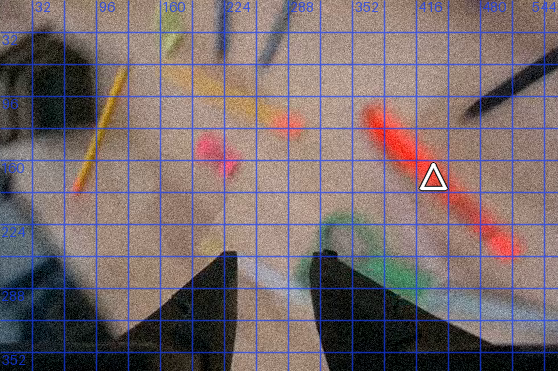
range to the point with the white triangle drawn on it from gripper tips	7.5 in.
